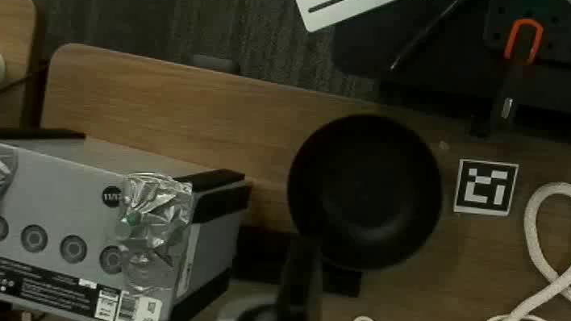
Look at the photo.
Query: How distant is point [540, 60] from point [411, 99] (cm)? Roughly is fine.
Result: 17cm
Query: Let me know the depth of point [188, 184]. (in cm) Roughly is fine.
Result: 53cm
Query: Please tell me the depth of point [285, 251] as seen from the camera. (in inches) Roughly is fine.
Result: 29in
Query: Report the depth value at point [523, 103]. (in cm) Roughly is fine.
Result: 55cm
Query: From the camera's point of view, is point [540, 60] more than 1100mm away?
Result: no
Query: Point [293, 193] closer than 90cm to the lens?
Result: yes
